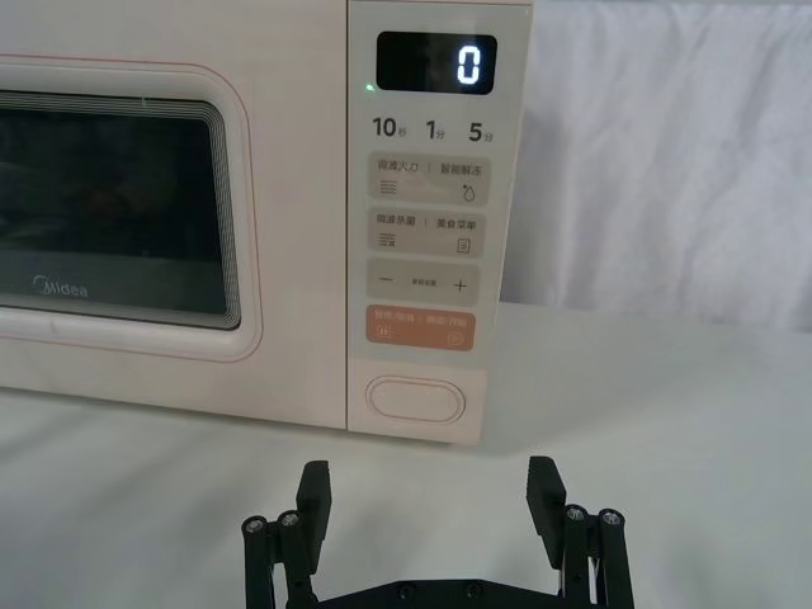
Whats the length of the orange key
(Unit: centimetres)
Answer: roughly 5.8 cm
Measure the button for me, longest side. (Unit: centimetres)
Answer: roughly 5.7 cm
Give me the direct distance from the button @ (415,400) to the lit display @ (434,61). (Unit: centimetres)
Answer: roughly 17.7 cm
